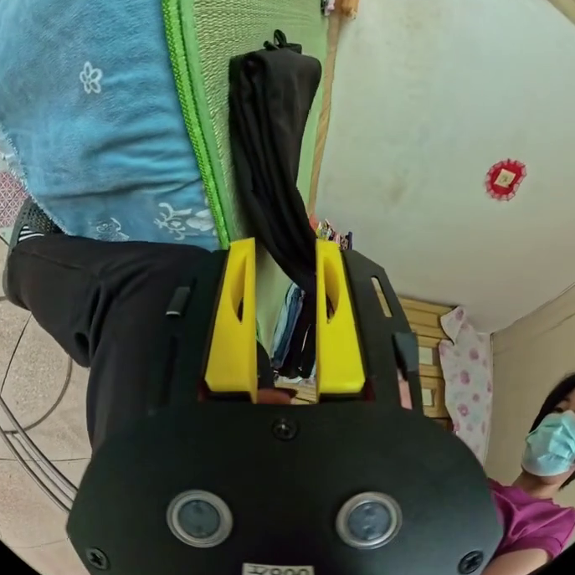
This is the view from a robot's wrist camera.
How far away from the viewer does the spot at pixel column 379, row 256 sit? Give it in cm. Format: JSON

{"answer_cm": 280.7}

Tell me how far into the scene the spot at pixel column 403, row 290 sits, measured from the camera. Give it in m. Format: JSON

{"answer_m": 3.321}

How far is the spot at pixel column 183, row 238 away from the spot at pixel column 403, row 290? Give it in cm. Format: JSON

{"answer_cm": 342.1}

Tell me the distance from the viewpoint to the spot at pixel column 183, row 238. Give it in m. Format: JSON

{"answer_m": 0.540}

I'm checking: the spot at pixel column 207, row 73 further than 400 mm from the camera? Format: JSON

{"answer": false}

